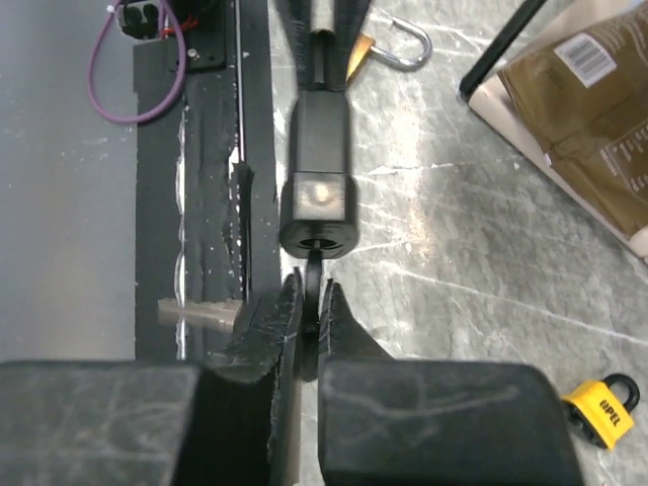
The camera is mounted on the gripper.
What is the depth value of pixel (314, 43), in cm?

It's 15.3 centimetres away.

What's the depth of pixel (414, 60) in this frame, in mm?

About 446 millimetres.

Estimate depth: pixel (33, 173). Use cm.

Looks like 46.0 centimetres.

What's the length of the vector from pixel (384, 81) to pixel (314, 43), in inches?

Roughly 12.6 inches.

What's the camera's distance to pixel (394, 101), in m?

I'd estimate 0.442 metres.

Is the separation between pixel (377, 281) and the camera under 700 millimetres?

Yes.

